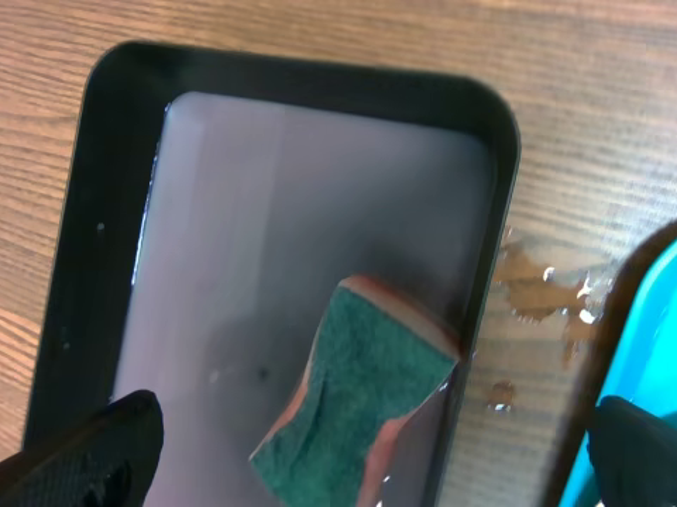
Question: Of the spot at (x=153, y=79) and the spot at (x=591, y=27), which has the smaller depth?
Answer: the spot at (x=591, y=27)

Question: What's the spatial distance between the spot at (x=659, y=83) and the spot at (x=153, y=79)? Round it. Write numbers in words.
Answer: twenty-two centimetres

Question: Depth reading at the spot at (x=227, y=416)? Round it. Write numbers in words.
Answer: twenty-three centimetres

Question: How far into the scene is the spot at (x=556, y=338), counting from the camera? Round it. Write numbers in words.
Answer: seventeen centimetres

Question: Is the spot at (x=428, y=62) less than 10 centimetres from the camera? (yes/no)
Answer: no

